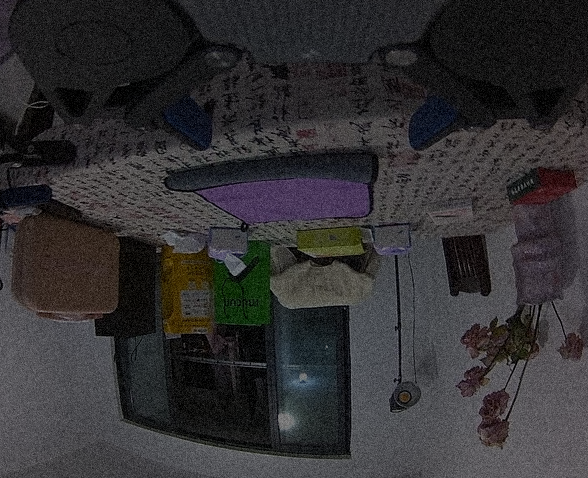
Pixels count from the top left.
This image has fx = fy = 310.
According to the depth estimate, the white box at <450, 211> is 0.59m from the camera.
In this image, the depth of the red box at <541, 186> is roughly 0.39m.
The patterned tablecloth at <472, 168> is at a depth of 0.42m.
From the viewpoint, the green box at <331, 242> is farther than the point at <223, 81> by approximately 0.48m.
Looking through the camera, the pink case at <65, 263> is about 0.61m away.
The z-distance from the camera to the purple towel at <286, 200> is 0.57m.
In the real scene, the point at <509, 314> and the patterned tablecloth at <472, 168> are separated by 0.75m, point to point.
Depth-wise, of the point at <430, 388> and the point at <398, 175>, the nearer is the point at <398, 175>.
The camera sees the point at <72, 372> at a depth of 2.62m.
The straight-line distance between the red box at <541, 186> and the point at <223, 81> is 0.51m.
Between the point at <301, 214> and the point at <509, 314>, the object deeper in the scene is the point at <509, 314>.
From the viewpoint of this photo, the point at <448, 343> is 1.60m away.
